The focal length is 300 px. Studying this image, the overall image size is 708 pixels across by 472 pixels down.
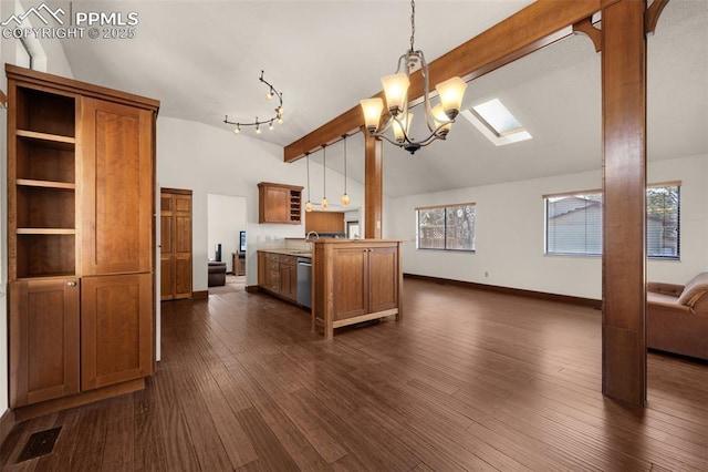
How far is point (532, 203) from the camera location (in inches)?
226

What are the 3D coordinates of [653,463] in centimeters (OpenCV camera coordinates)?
(153, 117, 153)

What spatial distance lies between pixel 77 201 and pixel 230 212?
8029 mm

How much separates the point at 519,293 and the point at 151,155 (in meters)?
6.28

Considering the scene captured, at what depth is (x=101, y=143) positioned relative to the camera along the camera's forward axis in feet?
6.93

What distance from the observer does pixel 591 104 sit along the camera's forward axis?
3.71m

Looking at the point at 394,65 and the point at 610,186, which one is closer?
the point at 610,186

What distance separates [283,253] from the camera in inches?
210

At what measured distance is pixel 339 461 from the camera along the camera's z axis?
1537mm

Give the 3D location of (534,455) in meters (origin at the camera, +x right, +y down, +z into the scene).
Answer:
(0.96, 1.16, 1.57)

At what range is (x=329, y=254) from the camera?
3.46 m

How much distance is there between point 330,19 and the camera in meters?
2.95

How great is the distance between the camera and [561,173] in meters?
5.31

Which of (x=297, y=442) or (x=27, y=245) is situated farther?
(x=27, y=245)

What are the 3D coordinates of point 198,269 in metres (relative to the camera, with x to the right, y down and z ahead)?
(-2.98, 0.65, 5.71)

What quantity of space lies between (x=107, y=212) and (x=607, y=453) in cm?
344

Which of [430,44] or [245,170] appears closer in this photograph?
[430,44]

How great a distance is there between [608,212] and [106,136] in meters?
3.66

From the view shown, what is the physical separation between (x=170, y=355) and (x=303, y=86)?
378cm

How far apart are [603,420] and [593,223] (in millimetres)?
4263

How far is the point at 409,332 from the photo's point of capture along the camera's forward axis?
11.9 ft

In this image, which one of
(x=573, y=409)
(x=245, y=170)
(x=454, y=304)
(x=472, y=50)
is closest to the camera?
(x=573, y=409)

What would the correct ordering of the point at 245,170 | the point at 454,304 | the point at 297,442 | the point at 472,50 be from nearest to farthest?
the point at 297,442
the point at 472,50
the point at 454,304
the point at 245,170
